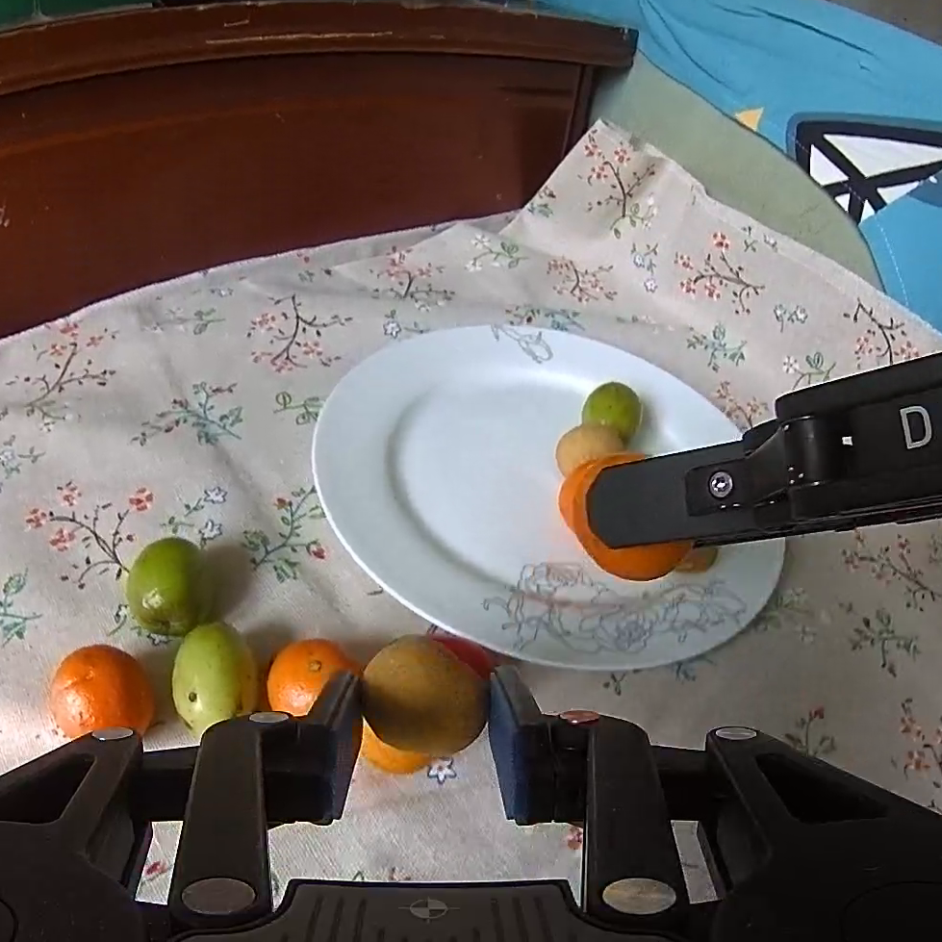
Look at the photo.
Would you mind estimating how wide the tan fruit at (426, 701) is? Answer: ~27 millimetres.
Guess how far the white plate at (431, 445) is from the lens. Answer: ~309 millimetres.
